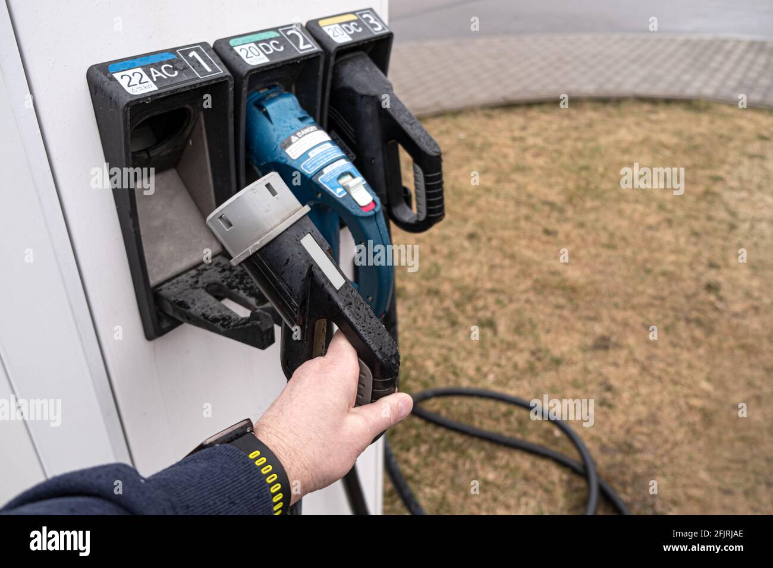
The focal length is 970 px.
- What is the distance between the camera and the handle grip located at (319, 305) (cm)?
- approximately 85.1 centimeters
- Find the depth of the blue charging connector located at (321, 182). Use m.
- approximately 0.955 meters
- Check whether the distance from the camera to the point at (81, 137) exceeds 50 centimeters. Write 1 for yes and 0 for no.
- 1
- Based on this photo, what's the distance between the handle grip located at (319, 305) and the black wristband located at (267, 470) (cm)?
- approximately 16.0 centimeters
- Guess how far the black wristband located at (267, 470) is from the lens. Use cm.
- approximately 76.0 centimeters
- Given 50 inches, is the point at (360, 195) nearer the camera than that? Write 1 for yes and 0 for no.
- 1
